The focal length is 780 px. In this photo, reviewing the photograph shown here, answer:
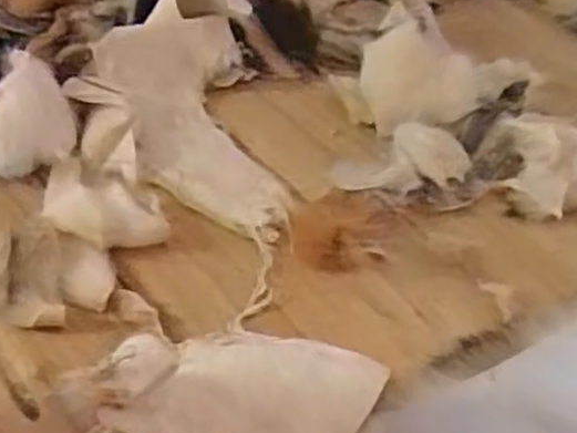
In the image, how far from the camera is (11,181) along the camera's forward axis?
56.8cm

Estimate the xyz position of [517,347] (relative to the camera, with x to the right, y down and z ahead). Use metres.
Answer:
(0.147, 0.084, 0.503)

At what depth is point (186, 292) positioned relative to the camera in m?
0.519

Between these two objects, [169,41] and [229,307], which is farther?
[169,41]

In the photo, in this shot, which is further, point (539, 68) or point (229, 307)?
point (539, 68)

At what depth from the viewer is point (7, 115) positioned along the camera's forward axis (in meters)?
0.581

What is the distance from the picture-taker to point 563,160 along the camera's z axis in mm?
606

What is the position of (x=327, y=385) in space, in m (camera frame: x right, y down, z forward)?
(0.023, 0.099, 0.458)

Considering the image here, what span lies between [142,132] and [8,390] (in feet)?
0.765

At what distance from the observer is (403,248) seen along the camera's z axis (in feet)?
1.840

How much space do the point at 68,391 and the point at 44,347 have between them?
41 mm

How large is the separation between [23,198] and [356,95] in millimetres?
280

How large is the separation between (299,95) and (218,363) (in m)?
0.304

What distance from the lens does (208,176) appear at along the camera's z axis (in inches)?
23.18

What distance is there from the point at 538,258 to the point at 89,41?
39.5 centimetres

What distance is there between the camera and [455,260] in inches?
22.27

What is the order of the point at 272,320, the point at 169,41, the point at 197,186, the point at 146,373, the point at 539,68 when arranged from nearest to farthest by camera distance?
the point at 146,373, the point at 272,320, the point at 197,186, the point at 169,41, the point at 539,68

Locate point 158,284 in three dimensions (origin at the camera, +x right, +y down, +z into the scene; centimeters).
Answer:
(-8.6, 4.5, 52.3)

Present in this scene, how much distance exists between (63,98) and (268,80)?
0.188m

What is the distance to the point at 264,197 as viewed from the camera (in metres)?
0.577

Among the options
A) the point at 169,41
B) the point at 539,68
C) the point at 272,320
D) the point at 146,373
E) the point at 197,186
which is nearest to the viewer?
the point at 146,373

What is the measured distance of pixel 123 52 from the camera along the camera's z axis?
2.095ft

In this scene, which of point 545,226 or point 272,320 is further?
point 545,226
